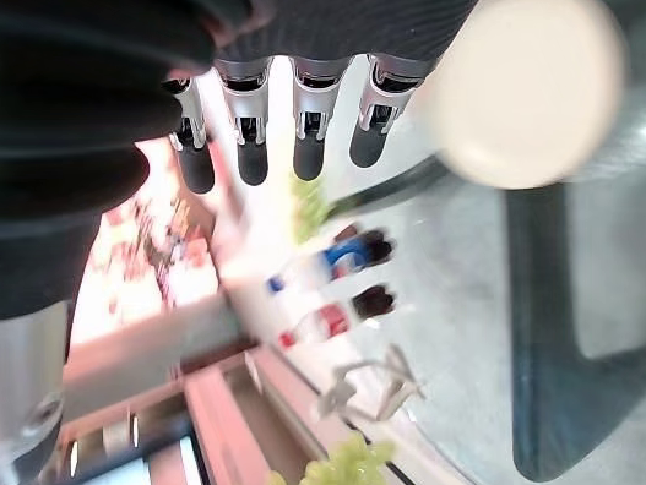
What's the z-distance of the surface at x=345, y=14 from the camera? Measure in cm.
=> 7.8
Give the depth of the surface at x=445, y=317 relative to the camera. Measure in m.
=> 0.624
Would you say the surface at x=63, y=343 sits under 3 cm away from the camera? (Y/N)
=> N.
